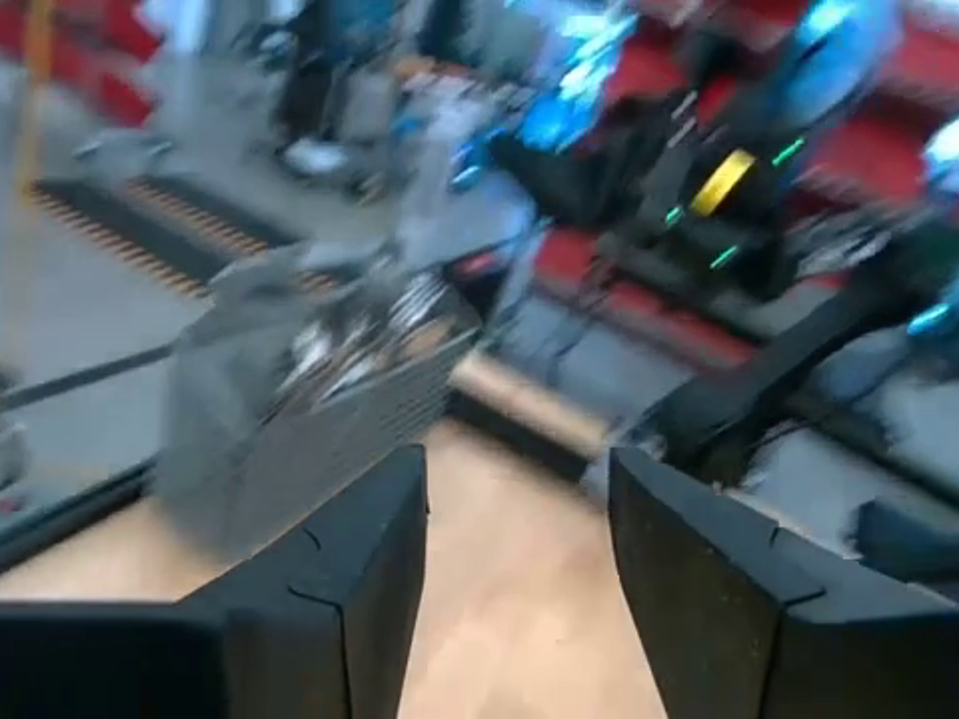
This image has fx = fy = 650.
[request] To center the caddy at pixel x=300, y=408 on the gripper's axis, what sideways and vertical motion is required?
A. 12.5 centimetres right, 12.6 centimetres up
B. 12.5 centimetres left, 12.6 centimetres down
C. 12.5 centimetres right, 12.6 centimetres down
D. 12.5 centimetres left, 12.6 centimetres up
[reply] B.
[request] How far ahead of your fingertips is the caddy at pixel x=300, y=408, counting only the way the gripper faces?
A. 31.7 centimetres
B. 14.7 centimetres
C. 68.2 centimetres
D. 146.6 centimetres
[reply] A.
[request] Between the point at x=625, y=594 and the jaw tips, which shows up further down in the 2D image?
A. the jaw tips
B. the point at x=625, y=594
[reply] B.
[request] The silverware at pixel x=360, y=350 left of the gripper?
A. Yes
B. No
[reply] A.
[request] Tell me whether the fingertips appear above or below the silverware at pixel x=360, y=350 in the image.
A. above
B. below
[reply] B.
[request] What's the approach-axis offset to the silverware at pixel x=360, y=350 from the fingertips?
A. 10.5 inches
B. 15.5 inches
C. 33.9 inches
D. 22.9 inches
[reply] B.
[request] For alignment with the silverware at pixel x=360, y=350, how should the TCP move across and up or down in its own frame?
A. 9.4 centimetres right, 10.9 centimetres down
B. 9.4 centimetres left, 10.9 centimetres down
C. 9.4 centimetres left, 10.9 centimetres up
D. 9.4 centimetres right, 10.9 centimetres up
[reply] B.
